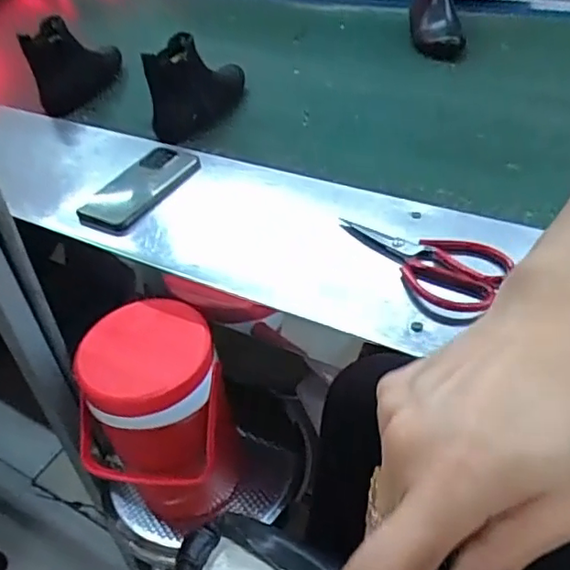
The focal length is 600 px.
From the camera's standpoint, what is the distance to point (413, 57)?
114.4 centimetres

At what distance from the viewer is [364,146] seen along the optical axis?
1001 mm

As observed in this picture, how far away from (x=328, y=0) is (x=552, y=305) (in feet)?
4.354

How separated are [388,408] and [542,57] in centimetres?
106.8

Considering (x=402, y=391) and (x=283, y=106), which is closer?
(x=402, y=391)

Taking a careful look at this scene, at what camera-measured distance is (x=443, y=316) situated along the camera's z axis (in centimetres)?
57.9

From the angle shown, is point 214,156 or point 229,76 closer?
point 214,156

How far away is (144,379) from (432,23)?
846mm

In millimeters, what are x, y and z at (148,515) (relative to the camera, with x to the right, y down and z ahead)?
(-174, 294, 770)

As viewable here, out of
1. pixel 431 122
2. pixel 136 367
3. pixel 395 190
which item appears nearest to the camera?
pixel 136 367

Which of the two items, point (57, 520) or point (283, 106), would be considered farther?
point (57, 520)

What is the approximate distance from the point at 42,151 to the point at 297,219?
0.442 metres

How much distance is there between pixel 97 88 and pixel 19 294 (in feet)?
2.086

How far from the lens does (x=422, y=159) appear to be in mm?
999

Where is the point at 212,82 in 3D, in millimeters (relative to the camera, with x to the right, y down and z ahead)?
(-119, -330, 985)

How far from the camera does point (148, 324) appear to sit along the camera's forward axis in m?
0.662

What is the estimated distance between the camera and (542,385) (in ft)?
0.660

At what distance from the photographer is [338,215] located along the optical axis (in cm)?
71.9

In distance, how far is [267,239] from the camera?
30.47 inches

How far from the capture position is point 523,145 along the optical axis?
1001 millimetres

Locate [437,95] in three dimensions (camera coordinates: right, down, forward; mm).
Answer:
(257, -318, 1014)

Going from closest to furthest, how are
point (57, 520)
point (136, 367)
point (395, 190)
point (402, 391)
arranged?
point (402, 391) < point (136, 367) < point (395, 190) < point (57, 520)

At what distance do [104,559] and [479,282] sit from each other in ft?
3.354
